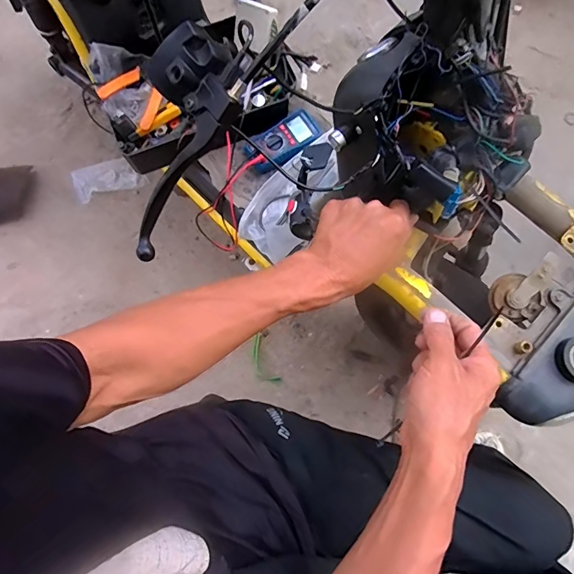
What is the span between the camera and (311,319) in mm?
1102

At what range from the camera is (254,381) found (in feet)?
3.386

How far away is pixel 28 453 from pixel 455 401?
0.297 metres

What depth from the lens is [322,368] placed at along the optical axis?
106.3 cm

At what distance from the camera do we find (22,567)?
0.665 ft

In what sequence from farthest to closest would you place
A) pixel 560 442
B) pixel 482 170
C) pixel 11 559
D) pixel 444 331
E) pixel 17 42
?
1. pixel 17 42
2. pixel 560 442
3. pixel 482 170
4. pixel 444 331
5. pixel 11 559

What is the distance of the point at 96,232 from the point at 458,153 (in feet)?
3.189

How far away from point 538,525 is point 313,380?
1.889ft

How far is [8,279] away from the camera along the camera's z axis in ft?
3.572

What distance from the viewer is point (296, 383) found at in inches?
41.12

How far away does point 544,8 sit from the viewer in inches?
54.40

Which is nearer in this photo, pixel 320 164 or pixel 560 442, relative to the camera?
pixel 320 164

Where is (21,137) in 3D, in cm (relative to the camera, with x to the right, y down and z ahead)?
(-74.6, -42.0, 120.0)

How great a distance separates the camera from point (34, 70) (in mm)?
1230

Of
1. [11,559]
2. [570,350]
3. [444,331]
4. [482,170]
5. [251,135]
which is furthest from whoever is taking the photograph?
[251,135]

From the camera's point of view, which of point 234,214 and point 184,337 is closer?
point 184,337

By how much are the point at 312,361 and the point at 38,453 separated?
850mm

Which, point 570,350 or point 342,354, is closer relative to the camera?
point 570,350

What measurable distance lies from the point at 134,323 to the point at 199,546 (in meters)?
0.186

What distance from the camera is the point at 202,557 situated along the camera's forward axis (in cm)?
32.2

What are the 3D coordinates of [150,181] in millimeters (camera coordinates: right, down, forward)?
(-373, -288, 1168)

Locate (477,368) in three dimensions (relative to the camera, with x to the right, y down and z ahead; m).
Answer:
(0.159, 0.069, 0.357)

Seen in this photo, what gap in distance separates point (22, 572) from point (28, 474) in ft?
0.167
